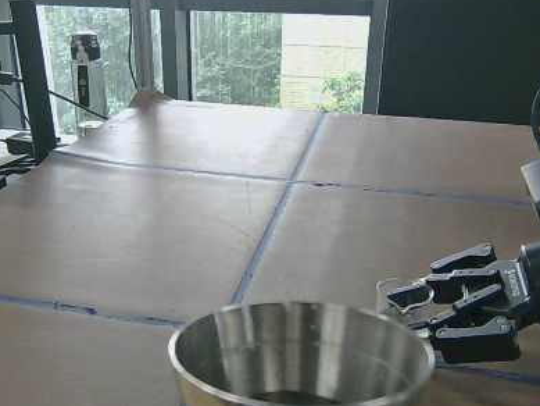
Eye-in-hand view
Query: How far do you reckon pixel column 240, row 209 is from pixel column 38, row 230 in cm?
Result: 26.4
Query: If you measured straight from pixel column 383, row 246 to pixel column 206, row 182 with a ruler, what would you get in cm?
Result: 30.1
Query: Out of pixel column 492, row 159 and pixel column 383, row 246, which is closer in?
Result: pixel column 383, row 246
Query: Which lies at the greater depth: pixel column 397, row 275 or pixel column 240, row 209?
Result: pixel column 240, row 209
Query: Which sits in front relative to the camera, pixel column 38, row 230 or pixel column 206, row 182?
Result: pixel column 38, row 230
Query: What's the z-distance of pixel column 317, row 128 from the camera in cm?
Result: 122.2
